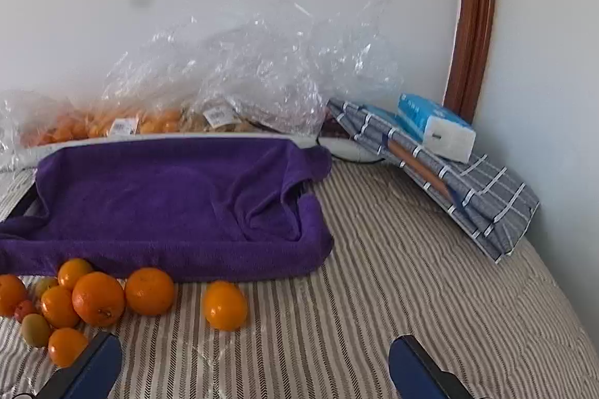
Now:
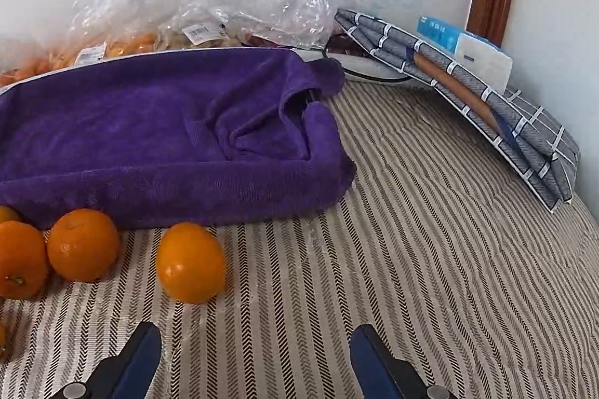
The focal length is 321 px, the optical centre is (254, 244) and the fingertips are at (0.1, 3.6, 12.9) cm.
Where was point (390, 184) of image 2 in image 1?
[359, 252]
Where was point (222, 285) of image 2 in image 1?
[244, 319]
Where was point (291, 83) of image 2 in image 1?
[290, 174]
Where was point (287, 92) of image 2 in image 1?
[286, 183]
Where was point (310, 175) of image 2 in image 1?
[300, 252]
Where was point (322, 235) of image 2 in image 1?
[308, 289]
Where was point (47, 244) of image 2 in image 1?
[124, 290]
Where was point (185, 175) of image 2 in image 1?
[219, 250]
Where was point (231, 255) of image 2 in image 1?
[248, 300]
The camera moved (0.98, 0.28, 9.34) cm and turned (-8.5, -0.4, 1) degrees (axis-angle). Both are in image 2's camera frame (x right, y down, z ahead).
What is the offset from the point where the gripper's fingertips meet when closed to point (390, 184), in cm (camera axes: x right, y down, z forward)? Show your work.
Same point in image 1: (359, 252)
Lens distortion: too large to triangulate
Depth: about 20.4 cm
Right of the camera: about 9.4 cm
Down from the camera: about -4.1 cm
Offset = (right, down, depth) - fingertips = (9.4, -4.1, 20.4) - (0.1, 3.6, 12.9) = (9.3, -7.7, 7.5) cm
Between the fingers? no
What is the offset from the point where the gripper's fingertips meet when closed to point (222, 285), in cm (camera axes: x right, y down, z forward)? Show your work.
Same point in image 1: (244, 319)
Lens distortion: small
Corrected for the turn = (244, 319) rotated by (8.5, 0.4, -1) degrees = (247, 270)
Shift in x = 247 - 222 = 25 px
Pixels from centre = 247 - 254 = -7 px
Depth = (focal length * move right - pixels from centre * move ahead) / shift = (321 * 0.98 - (-7) * 9.34) / 25 = (314.58 - (-65.38)) / 25 = 379.96 / 25 = 15.2 cm
Right of the camera = (x - centre x) * depth / focal length = (222 - 254) * 15.2 / 321 = -1.5 cm
Down from the camera = (y - centre y) * depth / focal length = (285 - 244) * 15.2 / 321 = 1.9 cm
Offset = (right, down, depth) - fingertips = (-1.5, 1.9, 15.2) - (0.1, 3.6, 12.9) = (-1.6, -1.7, 2.3) cm
Between the fingers? no
